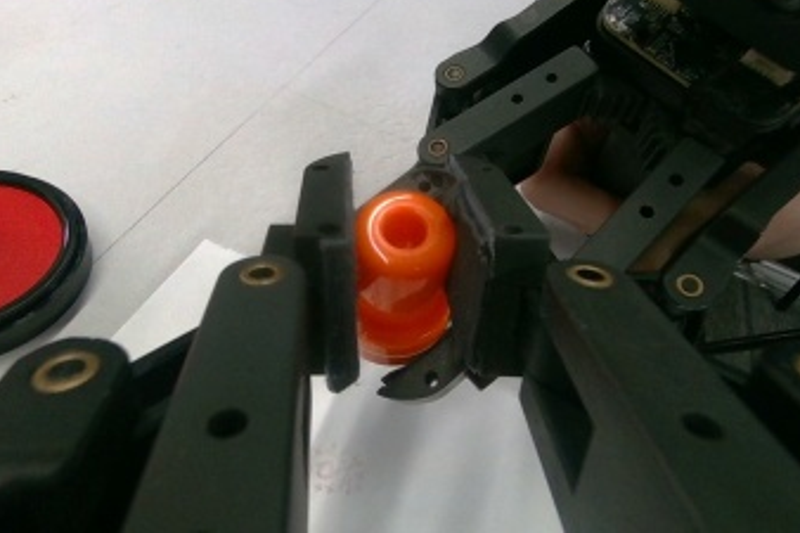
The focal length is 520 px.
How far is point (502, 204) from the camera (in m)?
0.089
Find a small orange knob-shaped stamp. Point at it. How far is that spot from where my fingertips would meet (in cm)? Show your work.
Where the fingertips would meet: pixel (384, 226), depth ~ 10.8 cm
Small orange knob-shaped stamp: pixel (405, 233), depth ~ 10.4 cm
Forward = object depth - fingertip depth = 10.4 - 10.8 = -0.4 cm
Right of the fingertips ~ 0.4 cm
Down from the fingertips ~ 0.1 cm
Straight-line distance = sqrt(forward**2 + right**2 + down**2) = sqrt((-0.4)**2 + 0.4**2 + 0.1**2) = 0.6 cm
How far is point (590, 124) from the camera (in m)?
0.159
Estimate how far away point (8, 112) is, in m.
0.213
